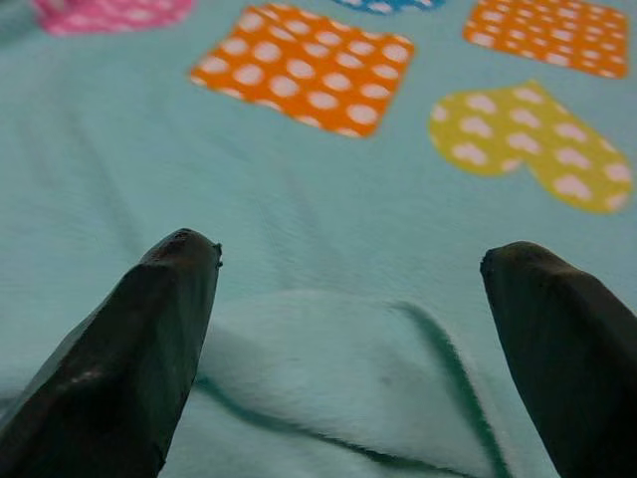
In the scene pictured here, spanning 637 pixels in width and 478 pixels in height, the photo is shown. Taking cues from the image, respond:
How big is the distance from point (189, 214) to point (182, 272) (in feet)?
0.441

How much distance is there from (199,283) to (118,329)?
25mm

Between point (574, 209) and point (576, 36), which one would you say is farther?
point (576, 36)

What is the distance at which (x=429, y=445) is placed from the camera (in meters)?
0.143

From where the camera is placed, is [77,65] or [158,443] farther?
[77,65]

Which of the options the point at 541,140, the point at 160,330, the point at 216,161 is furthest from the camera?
the point at 541,140

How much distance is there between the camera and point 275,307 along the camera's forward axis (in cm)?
16.6

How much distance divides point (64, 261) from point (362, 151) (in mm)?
166

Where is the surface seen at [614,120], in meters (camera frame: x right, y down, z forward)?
(0.213, -0.083, 0.292)

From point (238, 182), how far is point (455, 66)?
0.676 feet

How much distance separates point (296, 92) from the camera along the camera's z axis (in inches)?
10.84

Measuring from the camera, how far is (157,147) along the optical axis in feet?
0.757

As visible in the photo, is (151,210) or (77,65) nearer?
(151,210)

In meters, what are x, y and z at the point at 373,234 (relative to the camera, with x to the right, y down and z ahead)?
(0.029, -0.001, 0.209)

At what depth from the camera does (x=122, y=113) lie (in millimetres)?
246

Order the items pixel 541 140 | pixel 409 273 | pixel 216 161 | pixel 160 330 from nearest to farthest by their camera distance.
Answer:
pixel 160 330, pixel 409 273, pixel 216 161, pixel 541 140

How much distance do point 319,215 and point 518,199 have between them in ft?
0.385

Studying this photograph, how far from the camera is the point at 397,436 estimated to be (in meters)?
0.143

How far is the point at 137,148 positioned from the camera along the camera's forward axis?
22.9 cm

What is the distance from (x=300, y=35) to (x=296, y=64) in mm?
42

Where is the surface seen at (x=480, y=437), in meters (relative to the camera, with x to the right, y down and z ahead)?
(0.059, 0.072, 0.146)

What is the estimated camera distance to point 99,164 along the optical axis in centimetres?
21.8

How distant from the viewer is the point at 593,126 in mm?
285
